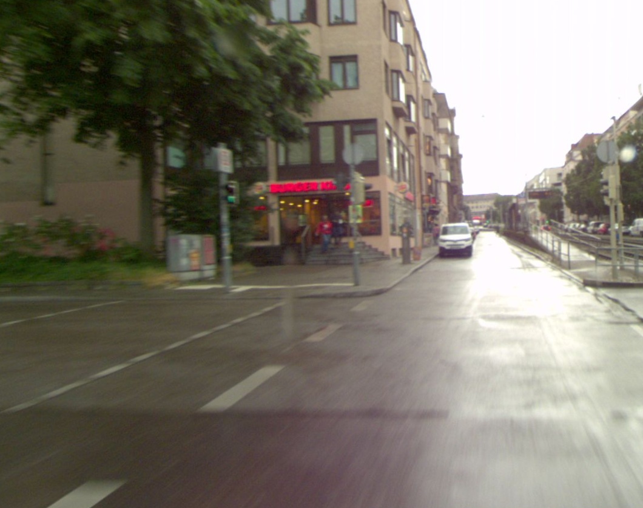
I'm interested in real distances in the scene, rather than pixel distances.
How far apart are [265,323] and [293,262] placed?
14.7 m

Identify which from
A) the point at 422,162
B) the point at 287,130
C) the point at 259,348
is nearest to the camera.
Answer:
the point at 259,348

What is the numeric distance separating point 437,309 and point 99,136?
16.0 meters

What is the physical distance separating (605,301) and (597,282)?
219 cm

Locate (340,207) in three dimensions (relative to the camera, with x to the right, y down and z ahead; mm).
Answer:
(1353, -2551, 30710)

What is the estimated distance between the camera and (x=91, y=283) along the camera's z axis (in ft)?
56.5

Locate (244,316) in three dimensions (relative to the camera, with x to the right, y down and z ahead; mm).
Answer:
(-1334, 1237, 11903)

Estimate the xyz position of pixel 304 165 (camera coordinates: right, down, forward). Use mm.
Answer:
(-445, -4355, 28223)

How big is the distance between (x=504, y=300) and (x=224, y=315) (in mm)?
5867

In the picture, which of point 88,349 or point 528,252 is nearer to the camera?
point 88,349

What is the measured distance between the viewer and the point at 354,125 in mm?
27495

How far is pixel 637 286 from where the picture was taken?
1165cm

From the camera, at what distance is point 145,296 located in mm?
15917

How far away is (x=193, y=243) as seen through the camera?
18.3 meters

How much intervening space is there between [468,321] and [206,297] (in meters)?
7.79

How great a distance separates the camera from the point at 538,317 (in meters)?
9.41

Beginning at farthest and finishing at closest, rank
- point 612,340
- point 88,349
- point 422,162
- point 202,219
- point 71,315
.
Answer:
point 422,162 → point 202,219 → point 71,315 → point 88,349 → point 612,340

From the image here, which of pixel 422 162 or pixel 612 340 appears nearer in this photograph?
pixel 612 340

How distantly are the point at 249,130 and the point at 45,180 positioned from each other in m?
13.7

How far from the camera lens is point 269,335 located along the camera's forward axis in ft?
31.9

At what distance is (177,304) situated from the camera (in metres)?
14.3

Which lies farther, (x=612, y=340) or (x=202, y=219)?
(x=202, y=219)

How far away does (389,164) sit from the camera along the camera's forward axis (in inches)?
1066
